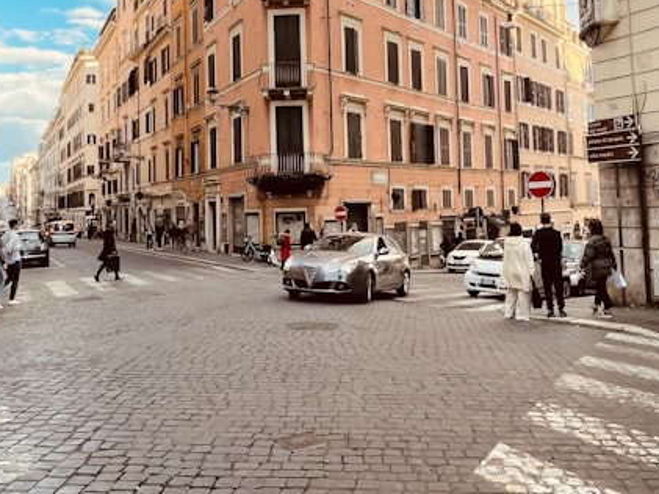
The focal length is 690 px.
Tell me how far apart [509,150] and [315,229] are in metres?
18.9

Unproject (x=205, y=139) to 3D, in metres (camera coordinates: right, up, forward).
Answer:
(-6.72, 5.94, 36.56)

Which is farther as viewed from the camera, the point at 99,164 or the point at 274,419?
the point at 99,164

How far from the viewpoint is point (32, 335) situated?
1081 centimetres

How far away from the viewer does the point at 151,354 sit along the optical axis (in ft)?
29.3

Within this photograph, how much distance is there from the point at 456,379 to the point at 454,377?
0.08 m

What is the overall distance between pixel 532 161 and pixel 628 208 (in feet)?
114

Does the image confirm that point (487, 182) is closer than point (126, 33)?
Yes

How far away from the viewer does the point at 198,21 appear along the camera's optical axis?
123ft

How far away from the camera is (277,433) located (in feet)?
18.3

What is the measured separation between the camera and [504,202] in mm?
42853

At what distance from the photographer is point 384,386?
715cm

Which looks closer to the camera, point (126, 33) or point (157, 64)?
point (157, 64)

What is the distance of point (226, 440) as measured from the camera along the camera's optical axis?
5409 mm

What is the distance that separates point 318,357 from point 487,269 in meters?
9.25

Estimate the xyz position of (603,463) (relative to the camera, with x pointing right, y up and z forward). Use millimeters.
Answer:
(1867, -1447, 4970)

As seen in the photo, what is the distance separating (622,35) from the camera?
13.2 m

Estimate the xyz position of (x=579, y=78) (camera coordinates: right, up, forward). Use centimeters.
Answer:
(2059, 1409, 5597)

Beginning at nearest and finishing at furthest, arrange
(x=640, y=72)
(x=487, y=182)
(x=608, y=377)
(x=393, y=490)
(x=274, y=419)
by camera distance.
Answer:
1. (x=393, y=490)
2. (x=274, y=419)
3. (x=608, y=377)
4. (x=640, y=72)
5. (x=487, y=182)

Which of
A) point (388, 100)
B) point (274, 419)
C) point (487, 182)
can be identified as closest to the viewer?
point (274, 419)

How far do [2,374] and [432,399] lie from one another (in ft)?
15.8

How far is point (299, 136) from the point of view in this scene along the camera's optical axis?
97.7ft

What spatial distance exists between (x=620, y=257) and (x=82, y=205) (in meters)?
73.4
